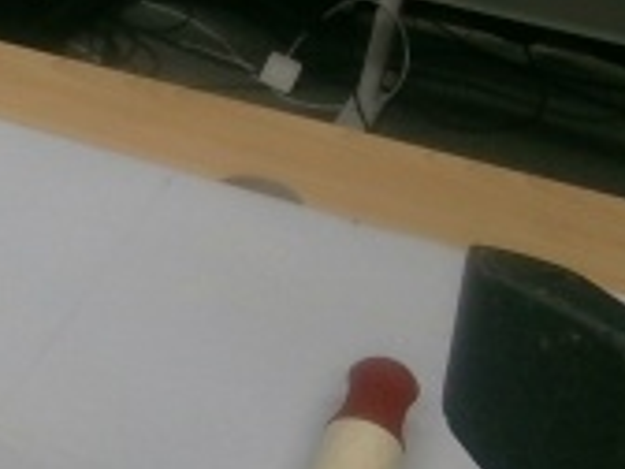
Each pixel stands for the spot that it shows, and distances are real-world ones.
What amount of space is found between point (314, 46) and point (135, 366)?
155.1 cm

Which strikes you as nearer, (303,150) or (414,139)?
(303,150)

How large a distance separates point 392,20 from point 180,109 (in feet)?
3.893

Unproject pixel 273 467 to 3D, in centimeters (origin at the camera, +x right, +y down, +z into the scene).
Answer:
(-1.2, 7.0, 24.5)

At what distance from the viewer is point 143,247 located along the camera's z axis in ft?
1.016

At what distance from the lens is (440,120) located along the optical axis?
1.709m

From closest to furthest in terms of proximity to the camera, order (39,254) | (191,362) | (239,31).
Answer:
(191,362)
(39,254)
(239,31)

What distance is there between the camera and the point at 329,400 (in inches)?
10.57

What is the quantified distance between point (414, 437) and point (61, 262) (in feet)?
0.460

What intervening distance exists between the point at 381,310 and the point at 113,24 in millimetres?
1695

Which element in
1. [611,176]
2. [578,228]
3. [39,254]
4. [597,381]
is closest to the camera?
[597,381]

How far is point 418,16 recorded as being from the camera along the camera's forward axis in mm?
1669

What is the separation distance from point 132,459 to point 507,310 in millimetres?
169

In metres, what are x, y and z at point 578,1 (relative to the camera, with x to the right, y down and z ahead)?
(0.434, -0.392, 1.529)

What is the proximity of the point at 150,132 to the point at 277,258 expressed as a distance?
4.95 inches

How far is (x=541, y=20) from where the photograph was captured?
155.7 centimetres

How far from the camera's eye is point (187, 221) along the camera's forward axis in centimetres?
32.5

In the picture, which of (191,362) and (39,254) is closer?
(191,362)

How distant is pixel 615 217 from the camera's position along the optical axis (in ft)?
1.330

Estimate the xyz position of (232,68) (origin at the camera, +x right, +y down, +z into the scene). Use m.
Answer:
(-0.177, -0.355, 1.760)

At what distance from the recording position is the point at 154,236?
31.6 centimetres

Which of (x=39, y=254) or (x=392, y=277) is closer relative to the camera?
(x=39, y=254)

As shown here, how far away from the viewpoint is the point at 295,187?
385 millimetres
